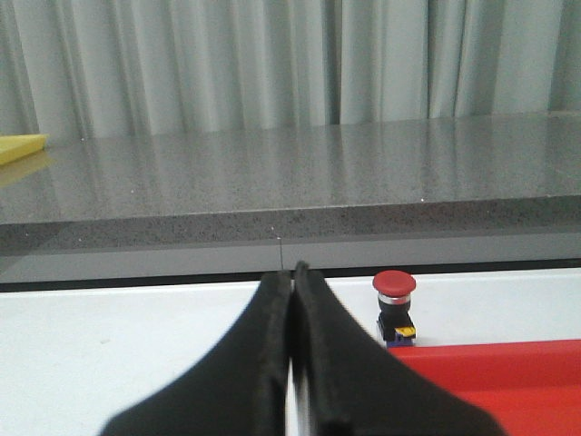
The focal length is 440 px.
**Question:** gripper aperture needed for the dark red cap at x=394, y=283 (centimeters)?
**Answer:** 3.6 centimeters

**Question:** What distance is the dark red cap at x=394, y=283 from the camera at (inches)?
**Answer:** 15.7 inches

